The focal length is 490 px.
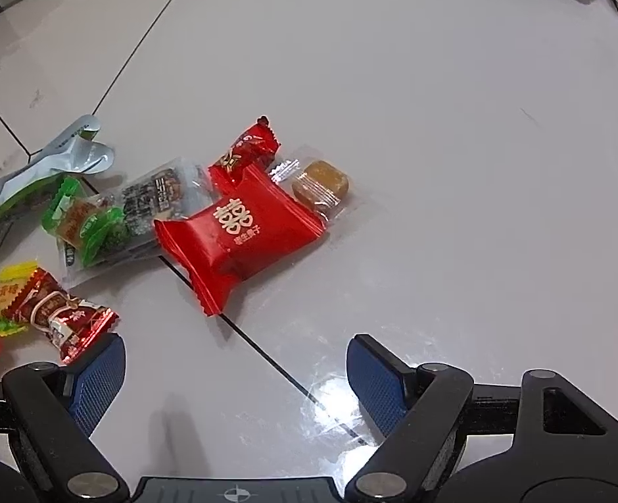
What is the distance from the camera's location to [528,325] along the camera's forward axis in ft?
0.611

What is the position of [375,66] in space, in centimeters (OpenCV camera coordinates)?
(4.2, -11.0, 28.0)

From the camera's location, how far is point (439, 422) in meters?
0.077

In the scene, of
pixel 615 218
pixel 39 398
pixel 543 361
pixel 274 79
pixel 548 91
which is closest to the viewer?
pixel 39 398

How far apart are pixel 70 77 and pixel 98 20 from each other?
0.086 metres

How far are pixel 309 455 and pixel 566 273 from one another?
13.1 centimetres

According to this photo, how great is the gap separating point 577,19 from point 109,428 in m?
0.370

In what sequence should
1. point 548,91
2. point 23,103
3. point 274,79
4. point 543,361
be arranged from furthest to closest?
point 23,103
point 274,79
point 548,91
point 543,361

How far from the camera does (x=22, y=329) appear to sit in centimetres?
21.6

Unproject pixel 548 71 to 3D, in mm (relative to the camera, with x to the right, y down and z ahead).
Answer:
(147, -103, 255)

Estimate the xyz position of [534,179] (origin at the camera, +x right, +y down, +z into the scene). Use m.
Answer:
(0.111, -0.033, 0.220)

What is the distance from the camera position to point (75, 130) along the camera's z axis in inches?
10.32

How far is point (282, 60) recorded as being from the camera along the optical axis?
299 millimetres

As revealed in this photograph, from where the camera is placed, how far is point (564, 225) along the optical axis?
0.674 ft

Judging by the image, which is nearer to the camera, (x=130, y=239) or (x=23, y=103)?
(x=130, y=239)

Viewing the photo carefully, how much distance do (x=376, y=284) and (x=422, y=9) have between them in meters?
0.209

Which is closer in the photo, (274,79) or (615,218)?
(615,218)

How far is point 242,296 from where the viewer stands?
0.217 m

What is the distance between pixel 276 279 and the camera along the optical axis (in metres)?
0.219

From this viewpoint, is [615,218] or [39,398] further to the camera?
[615,218]

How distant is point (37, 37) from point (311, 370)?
0.435 m

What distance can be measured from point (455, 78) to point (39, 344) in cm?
27.1

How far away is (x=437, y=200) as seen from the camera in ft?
0.738
